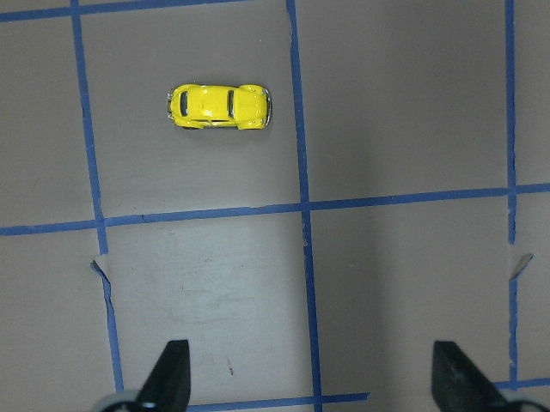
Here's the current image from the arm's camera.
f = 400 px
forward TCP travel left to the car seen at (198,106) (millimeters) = 283
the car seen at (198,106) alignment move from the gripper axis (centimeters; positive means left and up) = 9.8, 13.7
